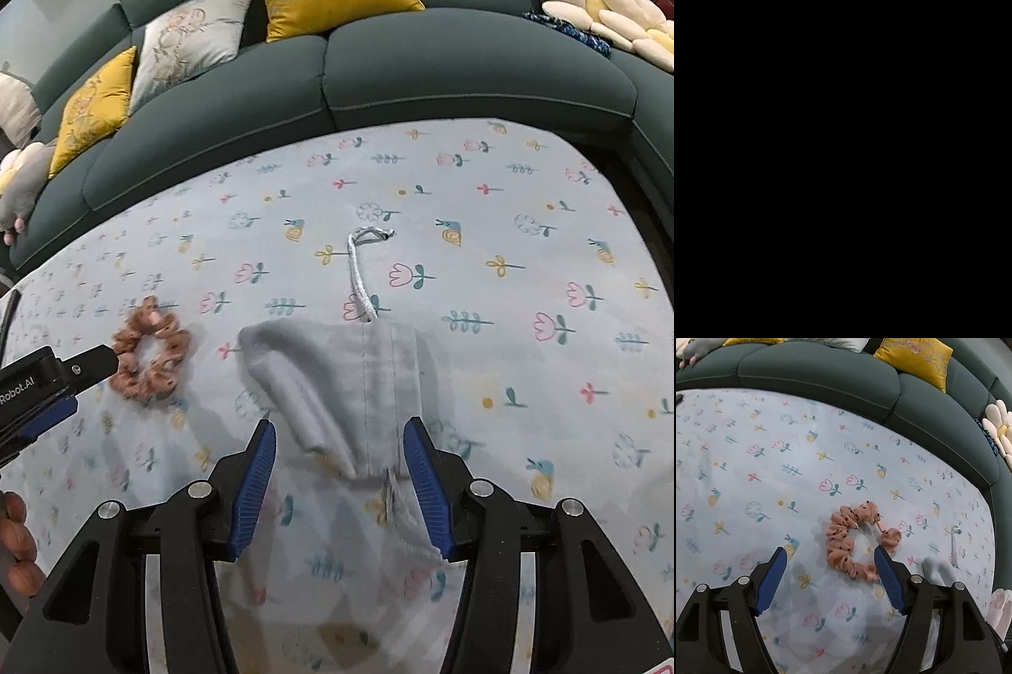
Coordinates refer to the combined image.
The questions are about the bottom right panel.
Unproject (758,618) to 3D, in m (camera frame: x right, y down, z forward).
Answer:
(-0.074, 0.102, 0.101)

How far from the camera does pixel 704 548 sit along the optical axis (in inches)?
4.16

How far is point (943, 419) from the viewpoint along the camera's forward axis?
1.578ft

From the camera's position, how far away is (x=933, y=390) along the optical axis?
542 mm

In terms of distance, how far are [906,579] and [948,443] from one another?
672mm

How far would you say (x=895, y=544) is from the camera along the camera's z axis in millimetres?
146

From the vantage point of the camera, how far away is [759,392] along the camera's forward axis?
195mm

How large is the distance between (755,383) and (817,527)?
27.52 inches

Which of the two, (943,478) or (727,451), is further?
(943,478)

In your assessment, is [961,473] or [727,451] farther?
[961,473]

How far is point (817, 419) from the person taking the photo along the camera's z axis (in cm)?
20.0

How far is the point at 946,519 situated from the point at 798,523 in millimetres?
200

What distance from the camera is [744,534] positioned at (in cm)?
12.5

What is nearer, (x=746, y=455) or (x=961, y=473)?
(x=746, y=455)

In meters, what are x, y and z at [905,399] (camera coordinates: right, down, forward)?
(0.241, -0.395, 0.467)

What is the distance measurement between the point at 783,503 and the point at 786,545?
0.134ft

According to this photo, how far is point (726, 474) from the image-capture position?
138mm
